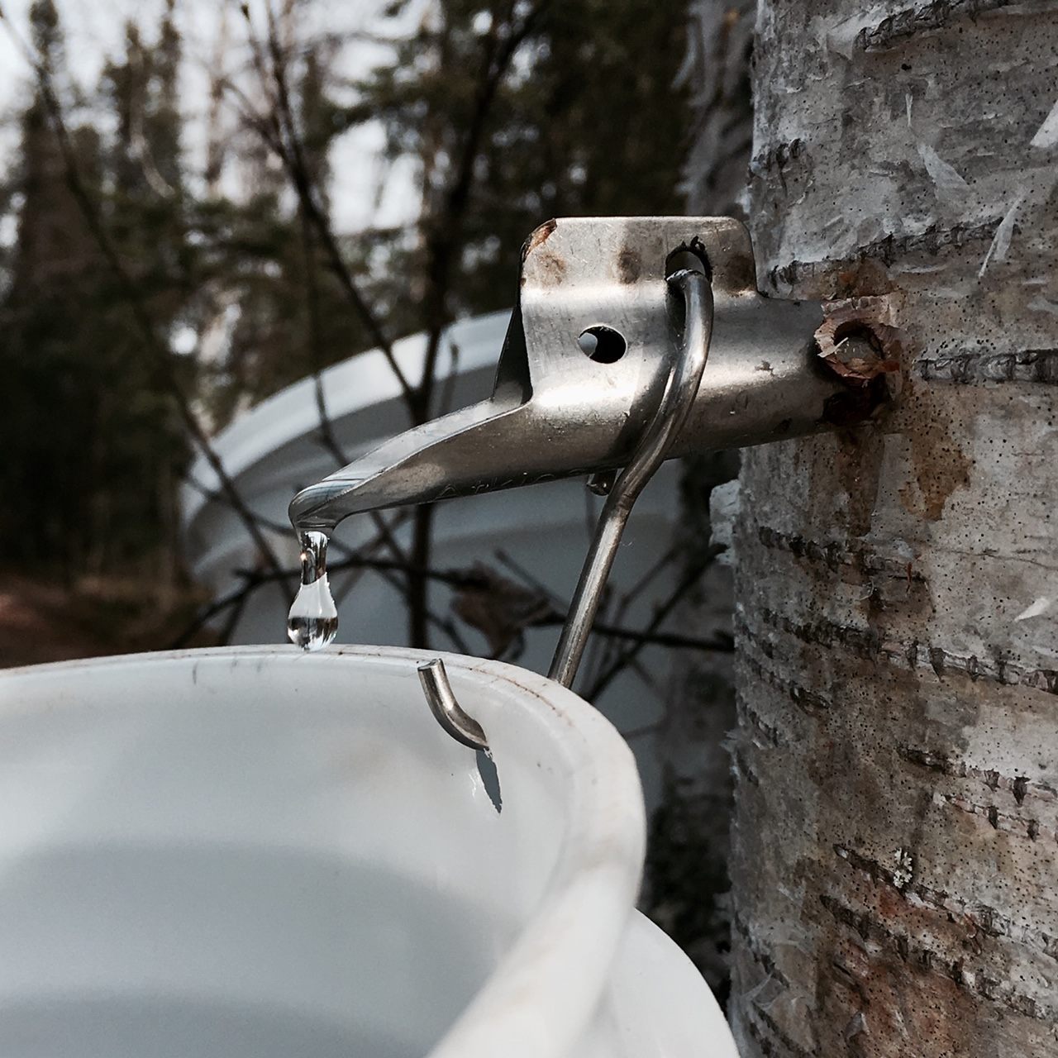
**Question:** What's the length of the vector from the hanging water drop at (312, 598) to the metal wire hook at (612, 512)? Answer in centimetres.
**Answer:** 4.9 cm.

**Question:** Guess how far the hanging water drop at (312, 598) is from the lens. Answer in centimetres.
**Answer:** 22.9 cm.

**Question:** More than 10 cm between the camera and point (480, 846)?
**Answer:** Yes.

**Question:** Based on this photo, what's the distance between the metal sap spile at (607, 382) and point (864, 717)? Answer in centimetres.
**Answer:** 6.5 cm.

**Question:** distance camera the metal wire hook at (612, 512)
Answer in centimetres.
**Answer:** 21.8 cm.

